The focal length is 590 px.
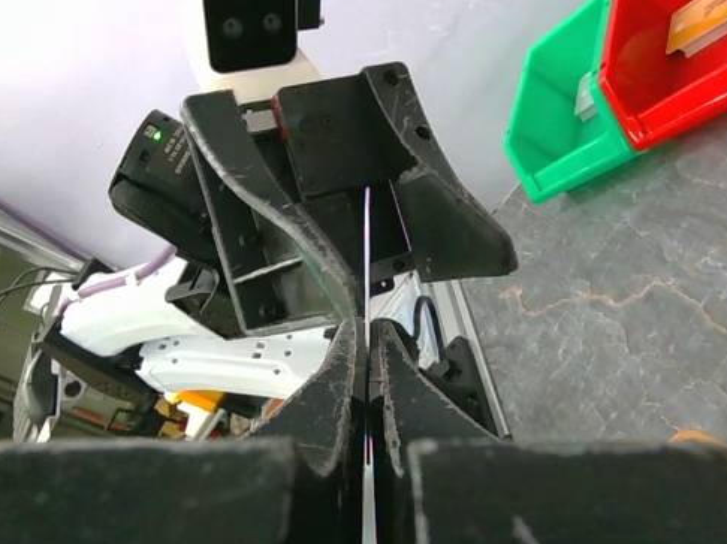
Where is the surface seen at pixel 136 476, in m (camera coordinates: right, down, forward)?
(-0.013, 0.011, 0.033)

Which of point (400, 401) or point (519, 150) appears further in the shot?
point (519, 150)

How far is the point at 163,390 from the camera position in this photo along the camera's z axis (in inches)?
22.76

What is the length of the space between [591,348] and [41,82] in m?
0.641

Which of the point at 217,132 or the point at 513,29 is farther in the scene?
the point at 513,29

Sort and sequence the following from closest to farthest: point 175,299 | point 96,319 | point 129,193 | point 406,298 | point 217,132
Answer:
point 217,132
point 129,193
point 175,299
point 96,319
point 406,298

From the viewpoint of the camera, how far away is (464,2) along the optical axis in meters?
0.638

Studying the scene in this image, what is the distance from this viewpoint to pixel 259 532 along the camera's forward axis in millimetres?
31

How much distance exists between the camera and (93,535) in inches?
1.23

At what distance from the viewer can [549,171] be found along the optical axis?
1.794 feet

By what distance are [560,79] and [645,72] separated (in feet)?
0.461

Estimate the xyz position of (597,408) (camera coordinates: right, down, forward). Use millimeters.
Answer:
(170, 99, 421)

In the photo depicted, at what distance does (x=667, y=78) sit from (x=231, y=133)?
437 mm

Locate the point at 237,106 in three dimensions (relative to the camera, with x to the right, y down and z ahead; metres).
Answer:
(-0.051, -0.066, 0.235)

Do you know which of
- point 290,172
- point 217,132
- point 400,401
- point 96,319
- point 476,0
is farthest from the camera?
point 476,0

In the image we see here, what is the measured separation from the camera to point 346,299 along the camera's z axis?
0.580 ft

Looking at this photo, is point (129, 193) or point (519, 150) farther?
point (519, 150)

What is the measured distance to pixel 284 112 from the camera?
0.836 ft

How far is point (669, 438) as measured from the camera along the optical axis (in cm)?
36.0

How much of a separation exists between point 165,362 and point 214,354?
0.180ft

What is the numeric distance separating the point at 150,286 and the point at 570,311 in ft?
1.123

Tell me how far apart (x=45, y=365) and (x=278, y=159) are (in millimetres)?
536

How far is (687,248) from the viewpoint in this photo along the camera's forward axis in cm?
41.6
